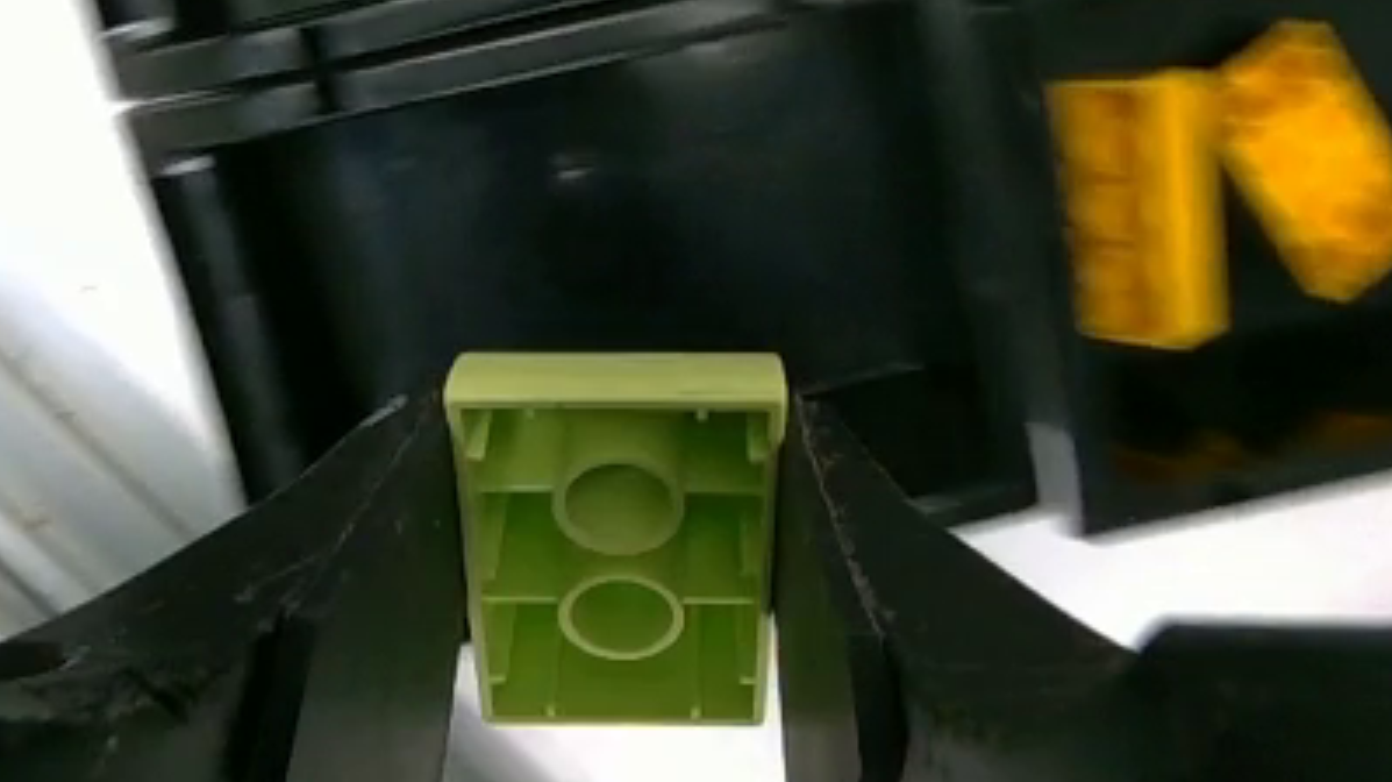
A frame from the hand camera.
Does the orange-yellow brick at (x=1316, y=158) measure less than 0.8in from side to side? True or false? False.
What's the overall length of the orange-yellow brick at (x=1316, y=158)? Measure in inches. 2.7
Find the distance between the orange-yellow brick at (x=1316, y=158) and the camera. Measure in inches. 13.1
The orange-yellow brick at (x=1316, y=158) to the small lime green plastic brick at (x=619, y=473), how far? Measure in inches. 10.1
